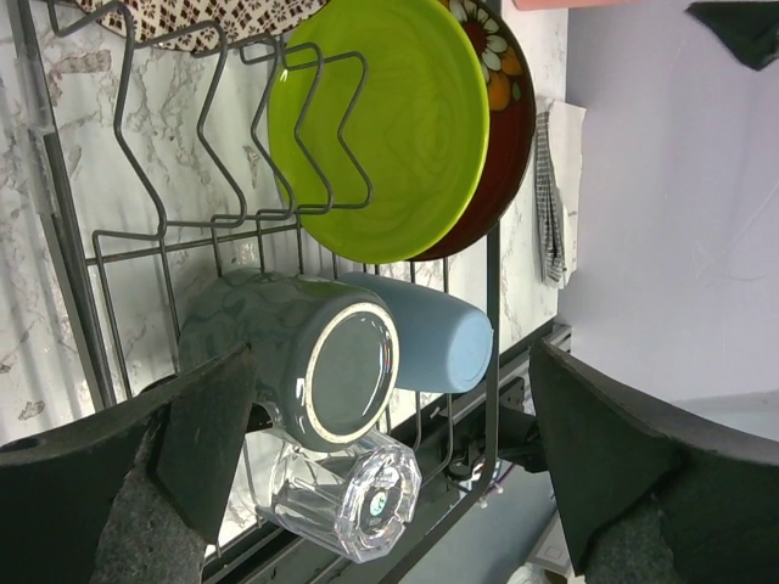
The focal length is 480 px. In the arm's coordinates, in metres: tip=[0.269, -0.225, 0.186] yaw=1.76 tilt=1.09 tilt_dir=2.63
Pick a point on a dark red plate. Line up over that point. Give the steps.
Dark red plate: at (504, 66)
Where the gripper would land: (143, 302)
Error right in the picture ≈ 0.135 m
Error up in the picture ≈ 0.125 m
Picture right, in the arm's axes = (cos(yaw), sin(yaw)) = (cos(1.76), sin(1.76)) = (-0.188, 0.982)
Picture up, in the arm's axes = (-sin(yaw), cos(yaw)) = (-0.982, -0.188)
Move = error right * picture right + error up * picture up = 0.135 * (-0.188, 0.982) + 0.125 * (-0.982, -0.188) = (-0.148, 0.109) m
New position = tip + move = (0.269, -0.225) + (-0.148, 0.109) = (0.121, -0.116) m
Distance to move = sqrt((-0.148)^2 + 0.109^2) = 0.184 m
Lined up before the move (within 0.02 m)? 0.184 >= 0.02, so no
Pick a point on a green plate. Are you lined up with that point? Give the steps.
Green plate: at (418, 127)
Where the gripper would land: (143, 302)
Error right in the picture ≈ 0.100 m
Error up in the picture ≈ 0.092 m
Picture right, in the arm's axes = (cos(yaw), sin(yaw)) = (cos(1.76), sin(1.76)) = (-0.188, 0.982)
Picture up, in the arm's axes = (-sin(yaw), cos(yaw)) = (-0.982, -0.188)
Move = error right * picture right + error up * picture up = 0.100 * (-0.188, 0.982) + 0.092 * (-0.982, -0.188) = (-0.109, 0.081) m
New position = tip + move = (0.269, -0.225) + (-0.109, 0.081) = (0.160, -0.144) m
Distance to move = sqrt((-0.109)^2 + 0.081^2) = 0.136 m
Lined up (within 0.02 m)? 0.136 >= 0.02, so no
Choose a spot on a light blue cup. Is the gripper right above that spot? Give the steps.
Light blue cup: at (444, 333)
Where the gripper would land: (143, 302)
Error right in the picture ≈ 0.115 m
Error up in the picture ≈ -0.022 m
Picture right, in the arm's axes = (cos(yaw), sin(yaw)) = (cos(1.76), sin(1.76)) = (-0.188, 0.982)
Picture up, in the arm's axes = (-sin(yaw), cos(yaw)) = (-0.982, -0.188)
Move = error right * picture right + error up * picture up = 0.115 * (-0.188, 0.982) + (-0.022) * (-0.982, -0.188) = (0.000, 0.117) m
New position = tip + move = (0.269, -0.225) + (0.000, 0.117) = (0.269, -0.108) m
Distance to move = sqrt(0.000^2 + 0.117^2) = 0.117 m
Lined up (within 0.02 m)? 0.117 >= 0.02, so no
